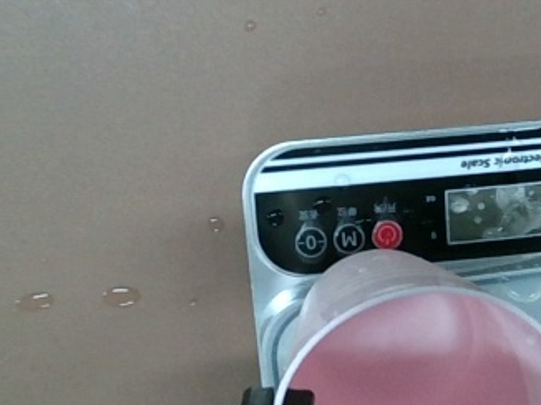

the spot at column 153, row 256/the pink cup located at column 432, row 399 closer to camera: The pink cup located at column 432, row 399.
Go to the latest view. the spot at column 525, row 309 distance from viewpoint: 23.7 cm.
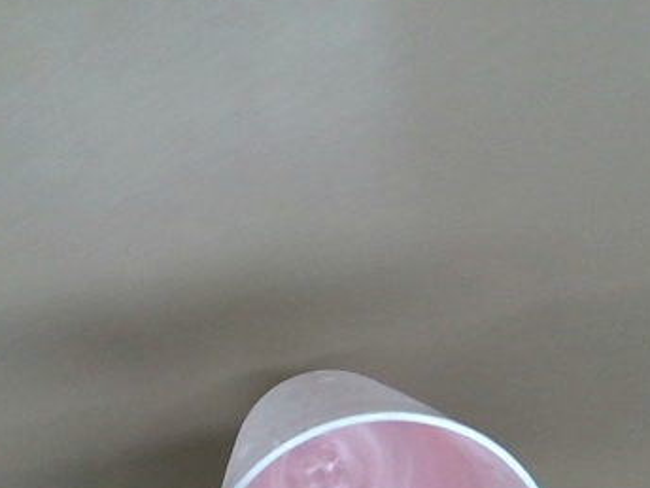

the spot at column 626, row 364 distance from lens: 31.6 cm.
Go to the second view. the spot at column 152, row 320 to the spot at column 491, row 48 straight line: 16.9 cm.
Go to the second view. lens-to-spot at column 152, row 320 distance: 27.9 cm.
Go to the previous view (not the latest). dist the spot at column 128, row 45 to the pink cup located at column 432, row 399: 17.3 cm.
